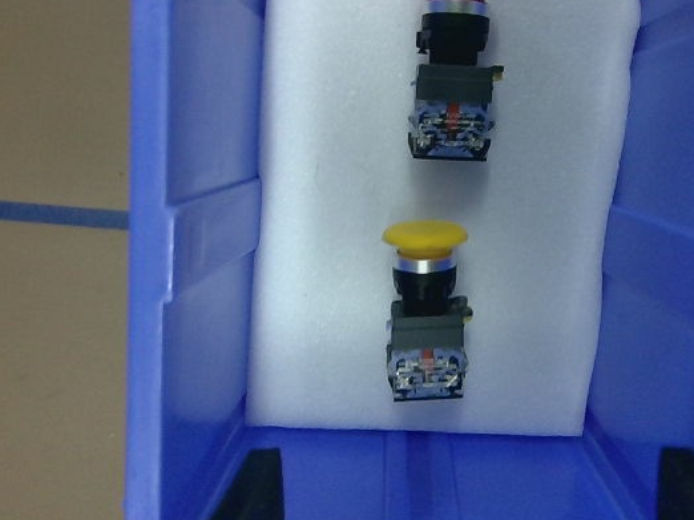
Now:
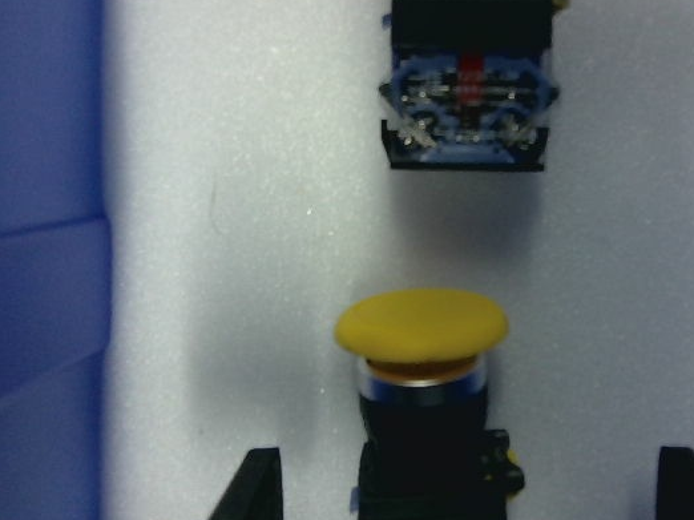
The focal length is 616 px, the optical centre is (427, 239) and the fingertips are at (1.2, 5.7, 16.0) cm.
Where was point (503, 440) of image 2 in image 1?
[464, 299]
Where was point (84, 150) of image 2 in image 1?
[253, 143]
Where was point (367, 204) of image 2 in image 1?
[398, 175]
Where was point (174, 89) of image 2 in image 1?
[299, 111]
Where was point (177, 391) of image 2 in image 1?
[293, 272]
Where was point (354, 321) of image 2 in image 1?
[391, 231]
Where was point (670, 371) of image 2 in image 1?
[554, 269]
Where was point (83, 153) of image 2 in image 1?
[253, 144]
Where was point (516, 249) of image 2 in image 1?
[474, 201]
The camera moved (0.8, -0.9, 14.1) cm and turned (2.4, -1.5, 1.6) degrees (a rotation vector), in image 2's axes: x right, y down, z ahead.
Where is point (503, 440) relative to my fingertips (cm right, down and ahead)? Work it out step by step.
In image 1: (464, 299)
Lens distortion: small
Corrected for the turn = (464, 299) rotated by (-2.4, 1.5, -1.6) degrees = (482, 324)
Disparity in y = 324 - 440 = -116 px
Pixels from centre = 324 - 239 = 85 px
Depth = (focal length * move down - pixels from centre * move ahead) / disparity = (616 * (-0.9) - 85 * 14.1) / (-116) = (-554.4 - 1198.5) / (-116) = -1752.9 / (-116) = 15.1 cm
Right of the camera = (x - centre x) * depth / focal length = (503 - 427) * 15.1 / 616 = 1.9 cm
Down from the camera = (y - centre y) * depth / focal length = (440 - 239) * 15.1 / 616 = 4.9 cm
Offset = (right, down, depth) - fingertips = (1.9, 4.9, 15.1) - (1.2, 5.7, 16.0) = (0.7, -0.8, -0.9) cm
Between the fingers? yes
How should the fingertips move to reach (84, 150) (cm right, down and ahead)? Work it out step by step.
In image 1: (253, 143)
Lens distortion: small
Corrected for the turn = (253, 143) rotated by (-2.4, 1.5, -1.6) degrees = (269, 174)
Disparity in x = 269 - 84 = 185 px
Pixels from centre = 269 - 427 = -158 px
Depth = (focal length * move right - pixels from centre * move ahead) / disparity = (616 * 0.8 - (-158) * 14.1) / 185 = (492.8 - (-2227.8)) / 185 = 2720.6 / 185 = 14.7 cm
Right of the camera = (x - centre x) * depth / focal length = (84 - 427) * 14.7 / 616 = -8.2 cm
Down from the camera = (y - centre y) * depth / focal length = (150 - 239) * 14.7 / 616 = -2.1 cm
Offset = (right, down, depth) - fingertips = (-8.2, -2.1, 14.7) - (1.2, 5.7, 16.0) = (-9.4, -7.8, -1.3) cm
Between the fingers? no
